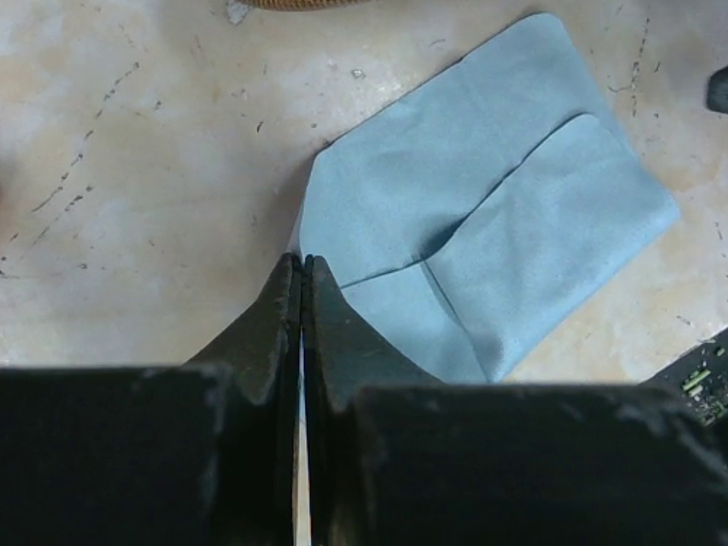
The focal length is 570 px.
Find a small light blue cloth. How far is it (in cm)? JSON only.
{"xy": [470, 215], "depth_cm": 17.1}
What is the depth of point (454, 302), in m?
0.17
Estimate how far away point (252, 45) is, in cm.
16.1
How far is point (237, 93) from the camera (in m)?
0.16
